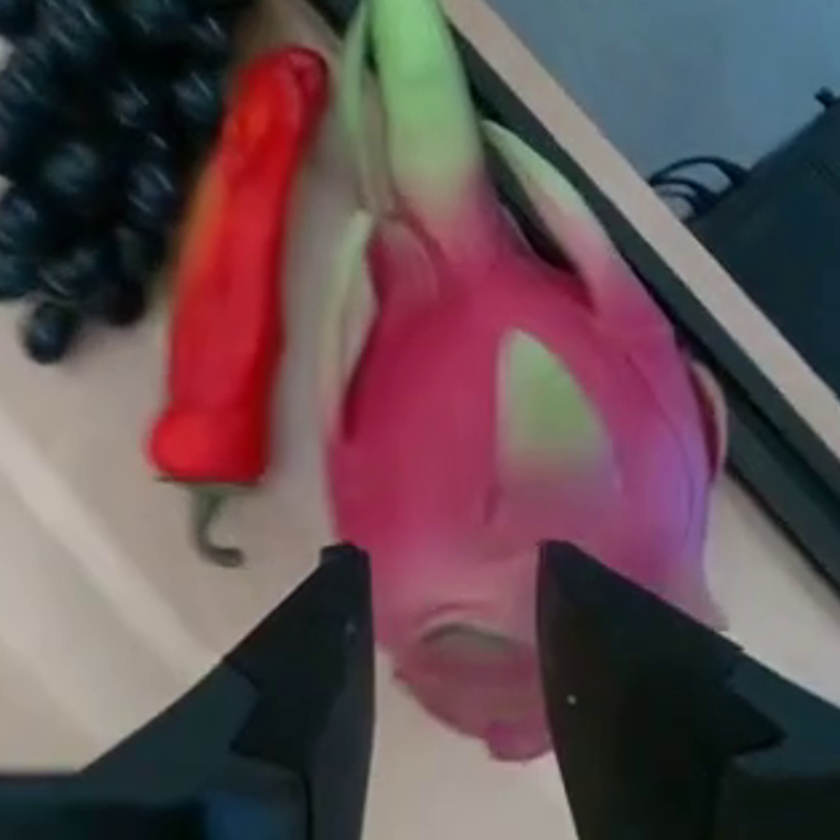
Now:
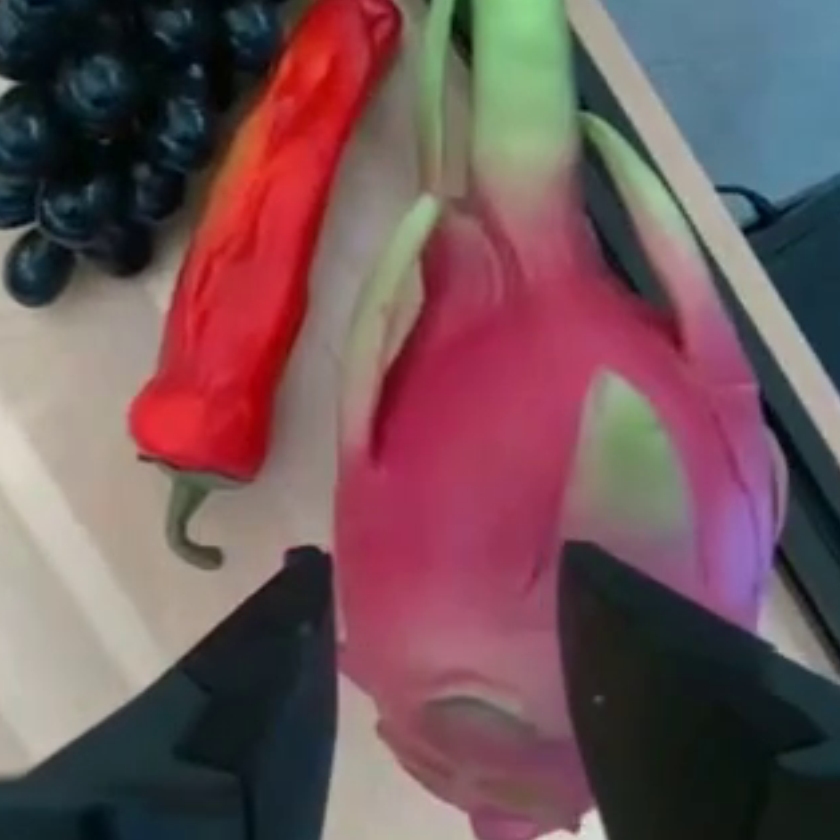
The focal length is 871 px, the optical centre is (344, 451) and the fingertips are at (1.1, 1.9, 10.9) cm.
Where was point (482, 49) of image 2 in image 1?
[387, 84]
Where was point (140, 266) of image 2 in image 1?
[135, 314]
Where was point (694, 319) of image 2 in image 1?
[598, 280]
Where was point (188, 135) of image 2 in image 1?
[156, 195]
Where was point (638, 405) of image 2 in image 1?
[542, 354]
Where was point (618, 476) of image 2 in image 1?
[539, 419]
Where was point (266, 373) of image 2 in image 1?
[256, 388]
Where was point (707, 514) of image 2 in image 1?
[626, 443]
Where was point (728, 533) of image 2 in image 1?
[652, 458]
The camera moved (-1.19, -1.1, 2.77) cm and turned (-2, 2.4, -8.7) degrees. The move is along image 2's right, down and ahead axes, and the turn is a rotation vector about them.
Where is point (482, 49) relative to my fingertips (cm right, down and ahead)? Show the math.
In image 1: (387, 84)
Lens distortion: small
Without the rotation = (387, 84) rotated by (2, -2.4, 8.7) degrees = (409, 57)
Parallax in x = 409 - 482 = -73 px
Pixels from centre = 409 - 344 = 65 px
Depth = (focal length × move right - pixels from centre × move ahead) / parallax = (871 × (-1.19) - 65 × 2.77) / (-73) = (-1036.49 - 180.05) / (-73) = -1216.54 / (-73) = 16.7 cm
Right of the camera = (x - centre x) × depth / focal length = (482 - 344) × 16.7 / 871 = 2.6 cm
Down from the camera = (y - centre y) × depth / focal length = (49 - 451) × 16.7 / 871 = -7.7 cm
Offset = (right, down, depth) - fingertips = (2.6, -7.7, 16.7) - (1.1, 1.9, 10.9) = (1.5, -9.6, 5.8) cm
Would the fingertips close on that exact spot? no
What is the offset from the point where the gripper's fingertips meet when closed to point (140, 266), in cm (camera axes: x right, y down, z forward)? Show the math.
In image 1: (135, 314)
Lens distortion: small, but the shift is too small to rely on once the turn is undone
Estimated depth ≈ 21.7 cm
Right of the camera = (x - centre x) × depth / focal length = (140 - 344) × 21.7 / 871 = -5.1 cm
Down from the camera = (y - centre y) × depth / focal length = (266 - 451) × 21.7 / 871 = -4.6 cm
Offset = (right, down, depth) - fingertips = (-5.1, -4.6, 21.7) - (1.1, 1.9, 10.9) = (-6.2, -6.5, 10.8) cm
Would the fingertips close on that exact spot? no
